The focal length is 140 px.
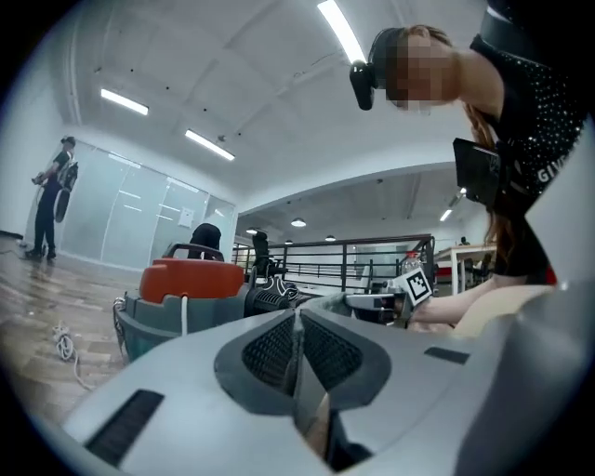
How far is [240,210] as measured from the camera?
4.431 metres

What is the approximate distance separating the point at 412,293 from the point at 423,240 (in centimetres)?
215.3

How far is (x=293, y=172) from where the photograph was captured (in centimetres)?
337.4

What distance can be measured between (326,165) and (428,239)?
7.824 feet

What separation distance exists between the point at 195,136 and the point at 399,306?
3.780 metres

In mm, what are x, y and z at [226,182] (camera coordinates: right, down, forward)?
(-2272, -1784, 4047)

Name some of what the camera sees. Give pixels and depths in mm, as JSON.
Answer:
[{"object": "vacuum cleaner", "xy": [185, 288], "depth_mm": 175}]

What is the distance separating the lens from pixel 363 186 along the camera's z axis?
4579mm

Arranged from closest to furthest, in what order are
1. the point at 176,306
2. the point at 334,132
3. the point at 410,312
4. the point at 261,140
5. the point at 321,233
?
the point at 176,306 → the point at 410,312 → the point at 334,132 → the point at 261,140 → the point at 321,233

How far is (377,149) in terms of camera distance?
222.4cm

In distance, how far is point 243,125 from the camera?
2879mm

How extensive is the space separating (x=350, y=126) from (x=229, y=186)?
386.3cm

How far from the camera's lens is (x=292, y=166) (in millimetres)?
3430

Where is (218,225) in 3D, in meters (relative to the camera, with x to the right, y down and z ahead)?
(-2.375, -0.385, 3.870)

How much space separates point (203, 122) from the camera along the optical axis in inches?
99.55

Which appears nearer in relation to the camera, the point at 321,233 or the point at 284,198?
the point at 284,198

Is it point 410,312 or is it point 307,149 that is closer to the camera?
point 410,312

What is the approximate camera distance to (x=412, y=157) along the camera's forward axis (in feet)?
6.027
